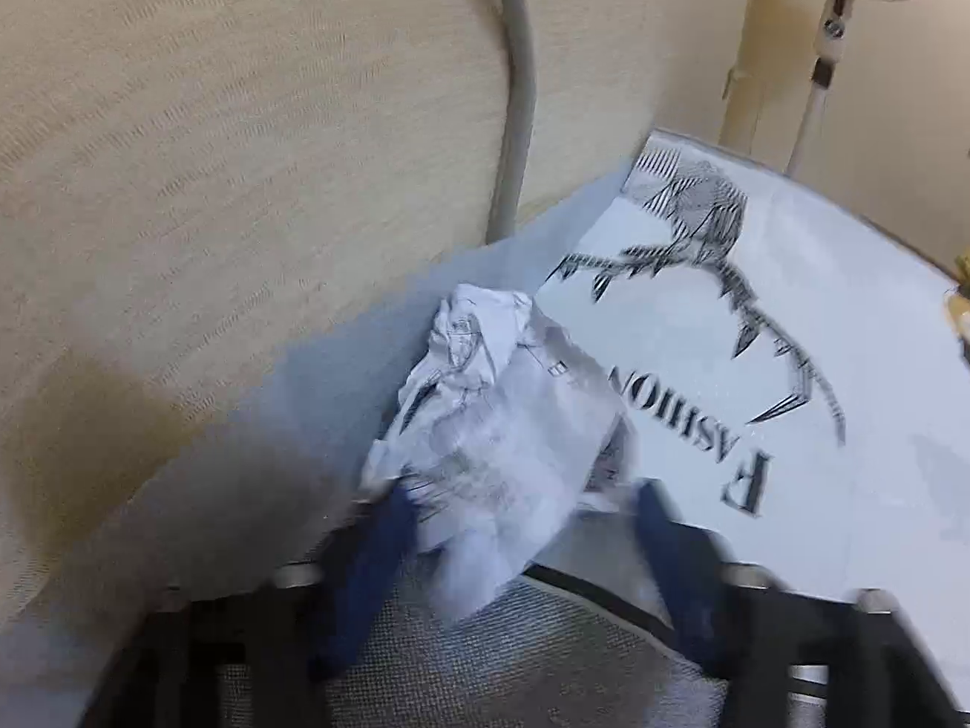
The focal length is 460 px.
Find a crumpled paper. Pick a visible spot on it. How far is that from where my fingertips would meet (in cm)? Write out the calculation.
Where the fingertips would meet: pixel (524, 491), depth ≈ 13.1 cm
Crumpled paper: pixel (502, 407), depth ≈ 11.9 cm
Forward = object depth − fingertip depth = 11.9 − 13.1 = -1.2 cm
Right of the fingertips ≈ -0.6 cm
Down from the fingertips ≈ -2.6 cm
Total distance = √(forward² + right² + down²) = √((-1.2)² + (-0.6)² + (-2.6)²) = 2.9 cm
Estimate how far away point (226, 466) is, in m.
0.08
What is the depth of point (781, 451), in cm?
15.2
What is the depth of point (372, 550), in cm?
8.3
